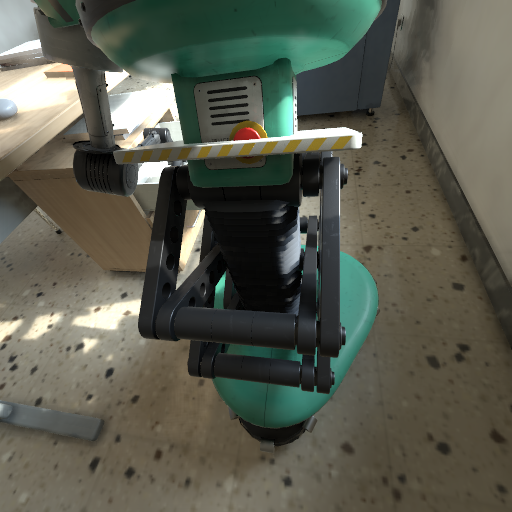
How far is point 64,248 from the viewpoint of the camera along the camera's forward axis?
1.45 meters

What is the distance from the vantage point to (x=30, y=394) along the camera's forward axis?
958 millimetres

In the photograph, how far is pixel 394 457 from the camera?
0.69m

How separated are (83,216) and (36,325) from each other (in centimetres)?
58.4

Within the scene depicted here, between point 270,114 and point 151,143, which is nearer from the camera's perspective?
point 270,114

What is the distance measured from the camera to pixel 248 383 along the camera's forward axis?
62.0 centimetres

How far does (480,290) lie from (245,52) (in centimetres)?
110.2

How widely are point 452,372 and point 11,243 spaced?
7.225 ft

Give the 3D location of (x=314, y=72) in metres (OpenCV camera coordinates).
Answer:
(0.365, -1.145, 1.655)

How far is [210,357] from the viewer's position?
0.49m

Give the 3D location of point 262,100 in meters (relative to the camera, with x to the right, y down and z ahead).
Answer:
(0.007, -0.172, 0.293)

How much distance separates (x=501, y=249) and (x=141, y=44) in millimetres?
1127

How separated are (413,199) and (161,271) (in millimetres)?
1294

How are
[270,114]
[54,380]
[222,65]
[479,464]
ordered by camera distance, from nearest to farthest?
[222,65], [270,114], [479,464], [54,380]

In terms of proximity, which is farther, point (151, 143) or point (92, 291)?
point (92, 291)

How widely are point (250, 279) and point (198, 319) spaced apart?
0.19 metres

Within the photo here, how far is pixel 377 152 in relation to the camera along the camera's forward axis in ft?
5.08

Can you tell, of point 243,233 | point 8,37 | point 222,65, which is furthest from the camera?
point 8,37

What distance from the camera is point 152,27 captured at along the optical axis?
0.22 metres

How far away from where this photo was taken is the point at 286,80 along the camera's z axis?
284 mm

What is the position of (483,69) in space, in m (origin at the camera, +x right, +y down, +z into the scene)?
(0.852, -0.699, 0.993)

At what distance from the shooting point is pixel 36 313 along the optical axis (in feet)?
3.91
